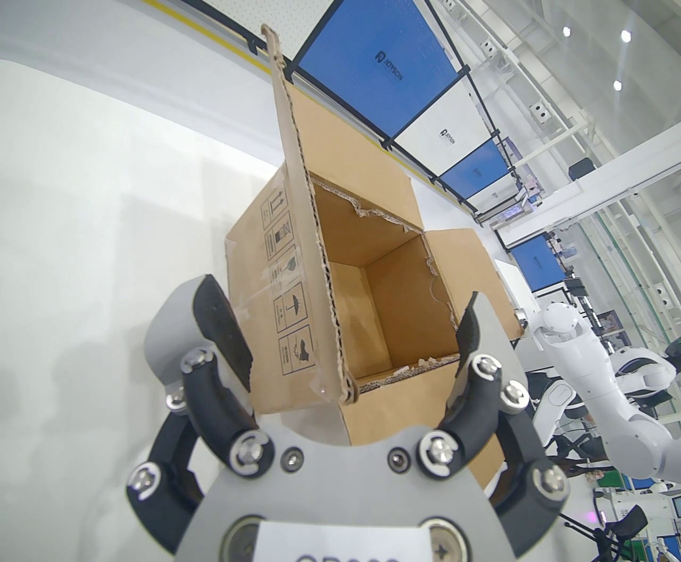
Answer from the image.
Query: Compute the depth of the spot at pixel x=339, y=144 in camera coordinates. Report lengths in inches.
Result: Estimated at 13.8 in.
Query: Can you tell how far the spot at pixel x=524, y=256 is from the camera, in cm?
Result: I'd estimate 596.5 cm.
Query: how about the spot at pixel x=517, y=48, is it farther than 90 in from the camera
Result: Yes.
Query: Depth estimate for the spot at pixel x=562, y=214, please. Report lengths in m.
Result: Its depth is about 5.314 m.
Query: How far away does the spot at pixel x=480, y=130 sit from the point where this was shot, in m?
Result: 3.234 m from the camera.
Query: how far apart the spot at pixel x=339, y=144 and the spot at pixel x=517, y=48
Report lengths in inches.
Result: Roughly 311.2 in in a straight line.
